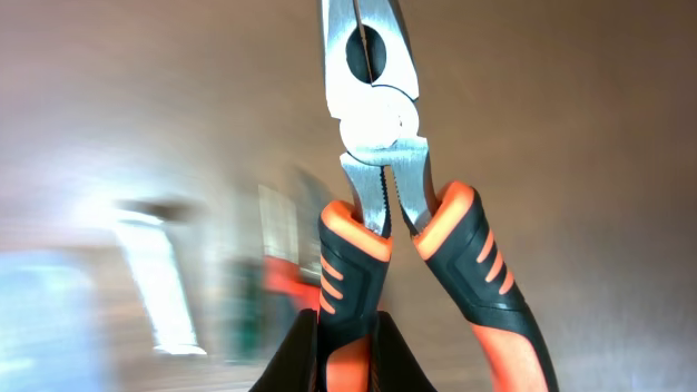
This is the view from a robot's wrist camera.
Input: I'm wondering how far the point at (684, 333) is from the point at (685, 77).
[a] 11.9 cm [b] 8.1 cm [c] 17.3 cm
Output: [c]
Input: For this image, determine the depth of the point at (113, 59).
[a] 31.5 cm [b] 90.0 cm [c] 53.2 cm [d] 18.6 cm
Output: [a]
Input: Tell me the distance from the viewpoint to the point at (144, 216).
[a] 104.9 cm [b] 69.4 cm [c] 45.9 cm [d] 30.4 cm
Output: [d]
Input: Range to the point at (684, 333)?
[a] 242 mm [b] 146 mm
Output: [a]
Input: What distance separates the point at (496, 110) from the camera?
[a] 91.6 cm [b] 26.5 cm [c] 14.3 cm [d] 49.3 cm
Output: [b]
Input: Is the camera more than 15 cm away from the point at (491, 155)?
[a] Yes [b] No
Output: [a]
